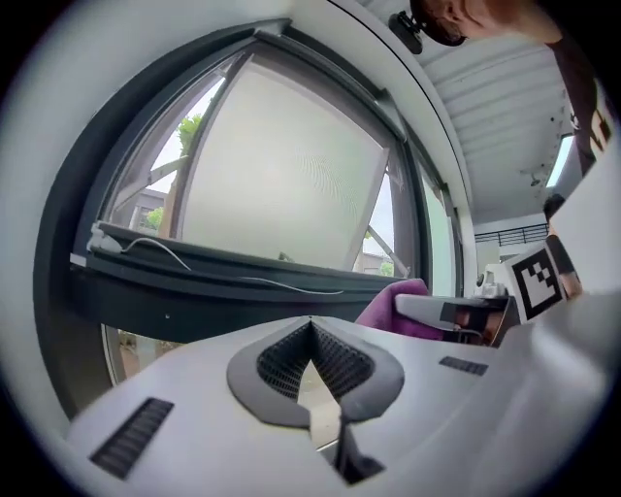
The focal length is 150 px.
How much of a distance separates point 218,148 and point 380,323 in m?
0.58

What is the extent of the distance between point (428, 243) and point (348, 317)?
17.70 inches

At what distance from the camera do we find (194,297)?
13.9 cm

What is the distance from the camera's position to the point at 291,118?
43.6 cm

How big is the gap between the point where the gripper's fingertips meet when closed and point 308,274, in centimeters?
10.3

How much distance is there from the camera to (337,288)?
0.23 metres

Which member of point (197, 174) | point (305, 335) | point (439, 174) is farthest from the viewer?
point (439, 174)

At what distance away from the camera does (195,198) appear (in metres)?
0.38

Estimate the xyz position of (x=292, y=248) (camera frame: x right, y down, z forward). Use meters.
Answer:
(-0.065, 0.009, 0.563)

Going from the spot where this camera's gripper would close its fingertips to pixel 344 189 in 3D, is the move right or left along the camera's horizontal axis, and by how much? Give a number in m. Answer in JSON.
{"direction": "right", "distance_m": 0.148}

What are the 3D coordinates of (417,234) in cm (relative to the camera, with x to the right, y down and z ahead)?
(41.6, -4.7, 48.8)

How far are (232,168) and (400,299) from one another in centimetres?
53.3

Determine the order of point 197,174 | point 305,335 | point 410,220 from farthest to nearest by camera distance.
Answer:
point 410,220 > point 197,174 > point 305,335

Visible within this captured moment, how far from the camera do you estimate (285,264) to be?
19.7cm

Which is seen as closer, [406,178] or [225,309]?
[225,309]

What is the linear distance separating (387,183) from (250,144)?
0.63m

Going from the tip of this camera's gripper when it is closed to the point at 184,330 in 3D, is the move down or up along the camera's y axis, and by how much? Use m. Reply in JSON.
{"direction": "down", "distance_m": 0.048}

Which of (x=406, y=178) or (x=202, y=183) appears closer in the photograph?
(x=202, y=183)

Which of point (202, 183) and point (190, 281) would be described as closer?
point (190, 281)

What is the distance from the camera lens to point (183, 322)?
13.1cm

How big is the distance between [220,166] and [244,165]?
0.07m

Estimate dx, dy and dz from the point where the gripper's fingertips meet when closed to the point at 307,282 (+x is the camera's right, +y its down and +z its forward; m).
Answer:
(-0.011, -0.001, 0.098)

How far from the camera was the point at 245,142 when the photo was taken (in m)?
0.40

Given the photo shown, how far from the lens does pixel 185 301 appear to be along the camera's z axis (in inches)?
5.31

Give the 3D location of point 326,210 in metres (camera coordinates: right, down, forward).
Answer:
(0.071, -0.151, 0.592)

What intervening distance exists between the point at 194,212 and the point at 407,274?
75.7 centimetres

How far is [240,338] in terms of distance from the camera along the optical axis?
0.07 metres
